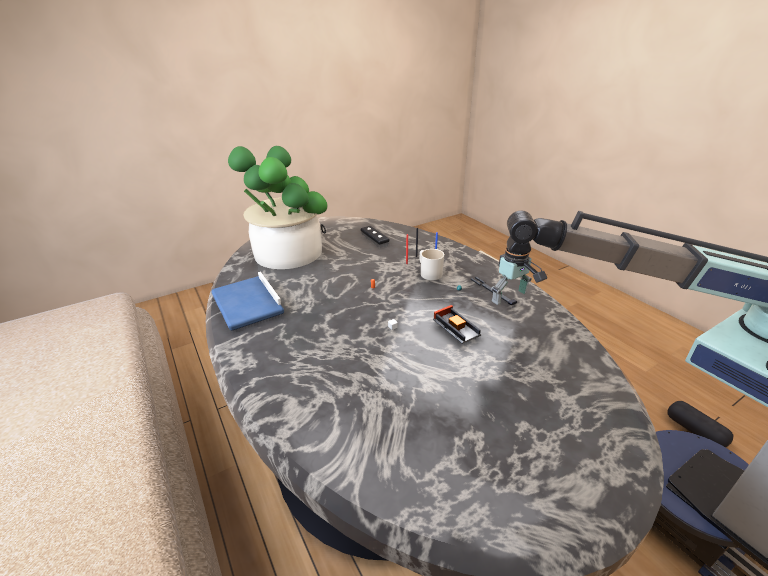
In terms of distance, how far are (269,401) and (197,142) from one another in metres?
2.20

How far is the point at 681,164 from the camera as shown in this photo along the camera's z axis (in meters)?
2.43

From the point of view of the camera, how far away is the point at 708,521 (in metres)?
1.38

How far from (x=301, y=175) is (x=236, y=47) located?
91.1cm

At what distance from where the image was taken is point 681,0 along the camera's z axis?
7.228ft

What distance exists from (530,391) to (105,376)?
158.6cm

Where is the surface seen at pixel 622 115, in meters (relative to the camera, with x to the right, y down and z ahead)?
(1.501, -1.086, 2.628)

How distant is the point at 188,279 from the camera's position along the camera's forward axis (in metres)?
3.08

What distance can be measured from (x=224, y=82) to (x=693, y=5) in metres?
2.65

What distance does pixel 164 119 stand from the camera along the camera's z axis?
254.7 cm

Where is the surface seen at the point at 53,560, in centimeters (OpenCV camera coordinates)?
(-85.7, 70.7, 108.3)

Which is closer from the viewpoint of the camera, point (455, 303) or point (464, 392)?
point (464, 392)

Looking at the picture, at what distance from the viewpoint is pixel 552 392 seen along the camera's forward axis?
1.13 m

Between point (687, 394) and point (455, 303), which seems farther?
point (687, 394)

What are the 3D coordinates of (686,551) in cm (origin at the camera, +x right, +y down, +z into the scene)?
(108.0, 94.1, 149.1)

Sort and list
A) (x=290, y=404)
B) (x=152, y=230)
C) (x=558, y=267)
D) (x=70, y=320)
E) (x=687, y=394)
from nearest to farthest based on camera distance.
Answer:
(x=290, y=404) < (x=70, y=320) < (x=687, y=394) < (x=152, y=230) < (x=558, y=267)

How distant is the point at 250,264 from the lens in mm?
1763

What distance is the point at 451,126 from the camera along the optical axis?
3695mm

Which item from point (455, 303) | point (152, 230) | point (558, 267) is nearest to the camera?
point (455, 303)

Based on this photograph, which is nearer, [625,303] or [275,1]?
[275,1]

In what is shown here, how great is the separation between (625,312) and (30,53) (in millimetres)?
3715

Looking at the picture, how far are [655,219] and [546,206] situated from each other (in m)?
0.83

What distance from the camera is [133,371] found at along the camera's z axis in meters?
1.68
